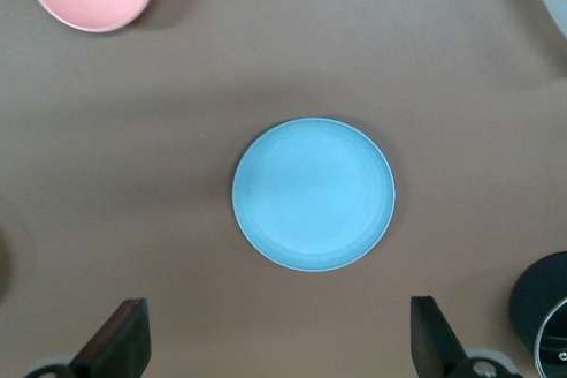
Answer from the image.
[request] At which pixel can you see a blue dish, and how far away, in cm?
[reply] (312, 194), 57 cm
